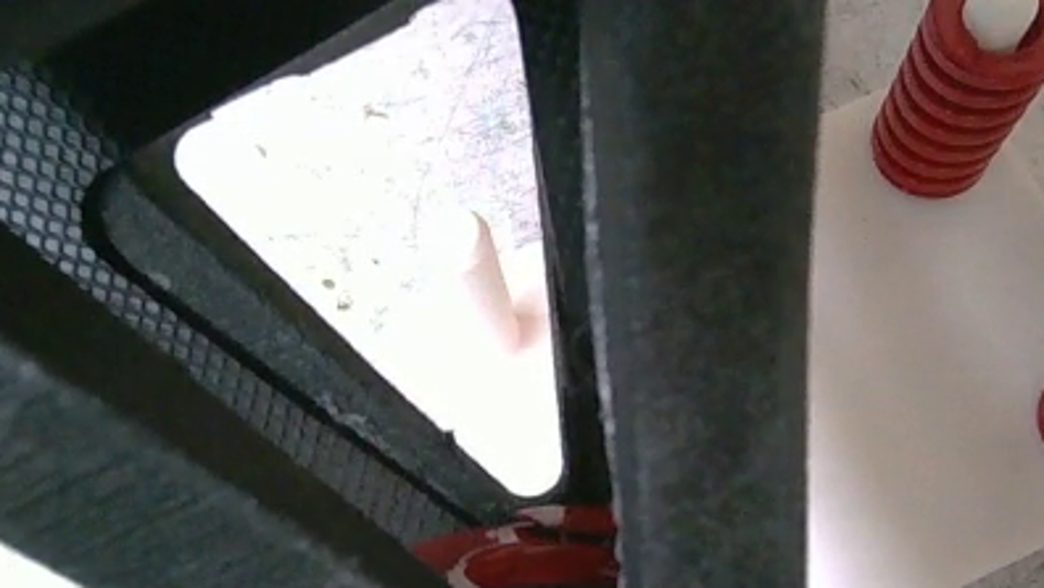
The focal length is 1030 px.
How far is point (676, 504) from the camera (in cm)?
5.6
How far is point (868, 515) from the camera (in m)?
0.233
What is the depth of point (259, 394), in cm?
10.4
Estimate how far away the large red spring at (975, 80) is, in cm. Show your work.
Actual span ~ 2.7 cm
Edge pixels: (911, 48), (1027, 106)
Span in the image = sqrt((1027 - 911)**2 + (106 - 48)**2) = 130 px
Depth = focal length * actual span / span in the image = 1030 * 2.7 / 130 = 21.4 cm
